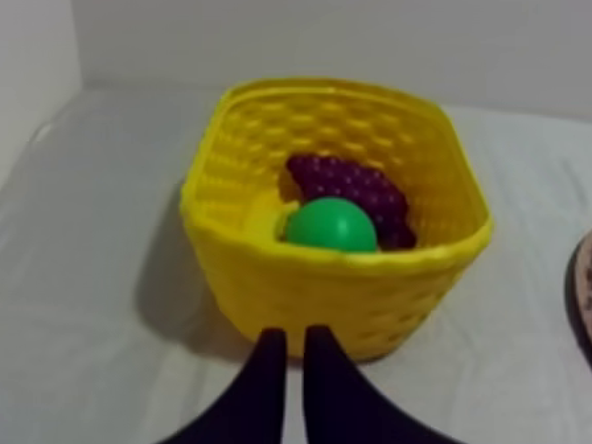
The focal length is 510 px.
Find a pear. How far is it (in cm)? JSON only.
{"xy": [331, 223], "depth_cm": 36.0}
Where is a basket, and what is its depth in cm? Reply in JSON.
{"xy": [342, 296], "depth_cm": 27.8}
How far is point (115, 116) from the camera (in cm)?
62.7
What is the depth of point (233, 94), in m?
0.417
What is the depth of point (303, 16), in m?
0.607
